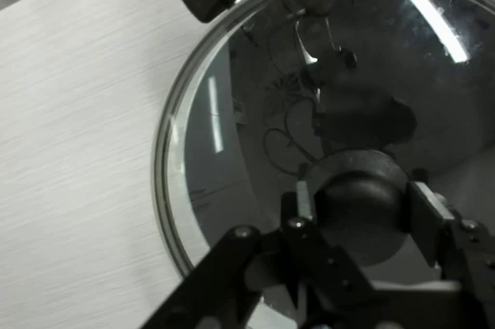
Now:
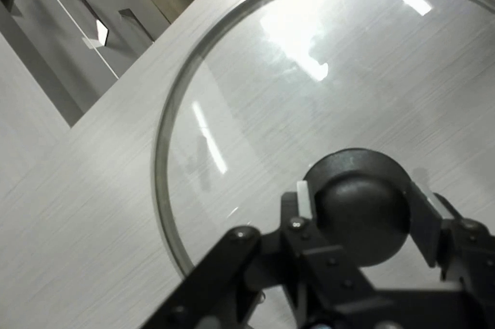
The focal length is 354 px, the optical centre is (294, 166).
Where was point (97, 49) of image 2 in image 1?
out of view
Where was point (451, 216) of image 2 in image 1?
on the gripper
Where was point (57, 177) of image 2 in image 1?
out of view
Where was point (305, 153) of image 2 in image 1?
[41, 198]
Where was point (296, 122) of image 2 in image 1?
[38, 169]
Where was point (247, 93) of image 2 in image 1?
out of view
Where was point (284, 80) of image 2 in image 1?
[35, 128]
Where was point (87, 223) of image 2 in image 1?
out of view
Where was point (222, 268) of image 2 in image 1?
on the gripper
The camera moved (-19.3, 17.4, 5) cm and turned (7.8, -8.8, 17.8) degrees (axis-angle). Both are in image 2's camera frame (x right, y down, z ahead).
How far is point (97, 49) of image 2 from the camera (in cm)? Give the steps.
In image 1: out of view, so can't triangulate
Depth by eye ≈ 70.3 cm
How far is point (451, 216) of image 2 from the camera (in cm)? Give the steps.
In image 1: it moves with the camera, so can't triangulate
Depth by eye ≈ 13.5 cm
